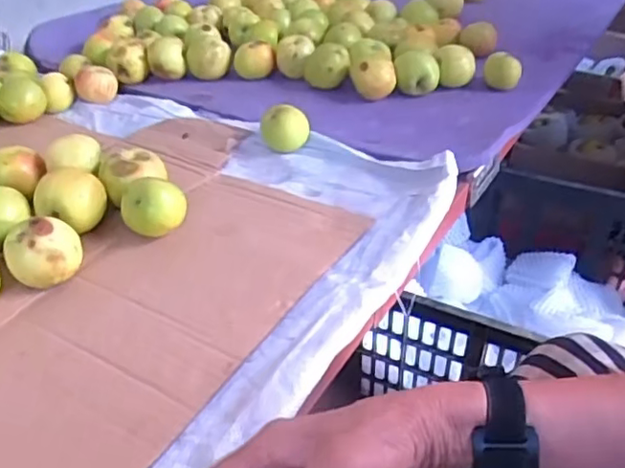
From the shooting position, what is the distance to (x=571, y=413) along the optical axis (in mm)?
344

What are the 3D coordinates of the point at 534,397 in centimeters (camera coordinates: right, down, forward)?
(12.9, 9.5, 35.5)

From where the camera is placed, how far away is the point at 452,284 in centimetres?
92.8

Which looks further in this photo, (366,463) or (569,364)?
(569,364)

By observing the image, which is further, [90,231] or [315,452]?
[90,231]

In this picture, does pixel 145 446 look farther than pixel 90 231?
No

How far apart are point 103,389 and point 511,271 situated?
2.270 feet

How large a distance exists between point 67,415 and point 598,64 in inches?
54.43

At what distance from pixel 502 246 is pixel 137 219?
60.5cm

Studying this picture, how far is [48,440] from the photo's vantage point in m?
0.426

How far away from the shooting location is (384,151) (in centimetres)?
72.7

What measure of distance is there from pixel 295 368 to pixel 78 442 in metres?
0.162

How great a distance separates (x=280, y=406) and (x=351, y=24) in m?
0.667

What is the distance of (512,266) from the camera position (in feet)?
3.163

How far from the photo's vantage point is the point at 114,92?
874 mm

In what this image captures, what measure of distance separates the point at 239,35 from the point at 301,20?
10.3 centimetres

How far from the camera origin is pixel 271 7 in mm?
1017

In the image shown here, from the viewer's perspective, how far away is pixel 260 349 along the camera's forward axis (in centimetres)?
49.1

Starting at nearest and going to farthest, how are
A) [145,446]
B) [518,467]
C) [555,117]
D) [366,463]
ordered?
[366,463]
[518,467]
[145,446]
[555,117]

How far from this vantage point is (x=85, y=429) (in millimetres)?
433

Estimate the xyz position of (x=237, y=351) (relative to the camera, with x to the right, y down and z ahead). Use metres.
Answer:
(-0.060, 0.094, 0.486)

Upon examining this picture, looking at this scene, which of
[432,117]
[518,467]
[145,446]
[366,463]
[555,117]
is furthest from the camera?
[555,117]

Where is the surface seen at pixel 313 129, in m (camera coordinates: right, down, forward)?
(0.001, -0.133, 0.781)
